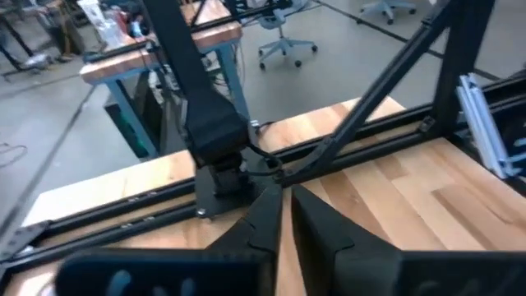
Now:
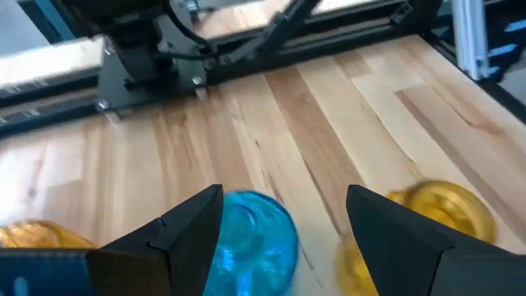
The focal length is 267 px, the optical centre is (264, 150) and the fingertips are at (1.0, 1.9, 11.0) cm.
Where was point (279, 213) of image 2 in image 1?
out of view
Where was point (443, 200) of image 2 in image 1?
out of view
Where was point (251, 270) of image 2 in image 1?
out of view
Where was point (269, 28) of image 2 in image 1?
[322, 147]
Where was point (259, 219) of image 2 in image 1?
out of view
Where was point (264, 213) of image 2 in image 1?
out of view
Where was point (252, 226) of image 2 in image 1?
out of view
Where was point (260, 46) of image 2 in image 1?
[315, 161]
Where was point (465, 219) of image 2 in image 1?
out of view
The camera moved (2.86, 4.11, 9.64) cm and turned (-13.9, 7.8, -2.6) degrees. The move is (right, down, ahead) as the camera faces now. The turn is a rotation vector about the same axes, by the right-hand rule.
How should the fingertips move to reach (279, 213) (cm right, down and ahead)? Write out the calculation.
Same point in image 1: out of view, so can't triangulate
Depth by eye ~ 13.8 cm
Right of the camera = (x - centre x) * depth / focal length = (279 - 264) * 13.8 / 267 = 0.8 cm
Down from the camera = (y - centre y) * depth / focal length = (213 - 150) * 13.8 / 267 = 3.3 cm
From the fingertips = (right, down, depth) - fingertips = (0.8, 3.3, 13.8) - (1.0, 1.9, 11.0) = (-0.2, 1.4, 2.8) cm
If I closed now, would that point be between the fingertips? no
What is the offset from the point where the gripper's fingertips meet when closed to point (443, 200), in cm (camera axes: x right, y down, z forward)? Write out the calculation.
Same point in image 1: out of view, so can't triangulate
Depth by eye ~ 11.7 cm
Right of the camera = (x - centre x) * depth / focal length = (443 - 264) * 11.7 / 267 = 7.8 cm
Down from the camera = (y - centre y) * depth / focal length = (200 - 150) * 11.7 / 267 = 2.2 cm
From the fingertips = (right, down, depth) - fingertips = (7.8, 2.2, 11.7) - (1.0, 1.9, 11.0) = (6.8, 0.3, 0.7) cm
If I closed now, would that point be between the fingertips? no
